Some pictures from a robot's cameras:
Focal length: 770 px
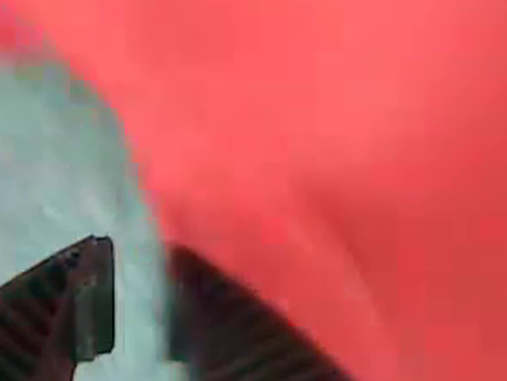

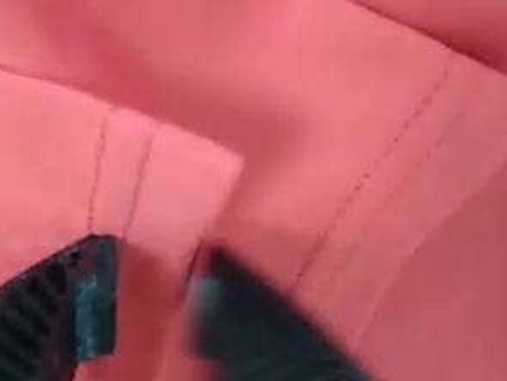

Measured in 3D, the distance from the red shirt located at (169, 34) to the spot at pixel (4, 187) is 3.8 centimetres.
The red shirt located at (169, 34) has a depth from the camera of 12.6 centimetres.
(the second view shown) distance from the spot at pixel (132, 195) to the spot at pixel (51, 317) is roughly 2.9 centimetres
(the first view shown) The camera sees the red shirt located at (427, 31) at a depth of 15.5 centimetres.
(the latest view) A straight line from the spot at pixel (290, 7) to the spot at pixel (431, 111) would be 3.1 centimetres long.
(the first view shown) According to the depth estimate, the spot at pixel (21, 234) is 17.0 centimetres from the camera.
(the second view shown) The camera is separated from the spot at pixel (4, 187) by 12.7 centimetres.
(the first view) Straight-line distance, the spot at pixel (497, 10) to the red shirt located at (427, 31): 1.5 centimetres.
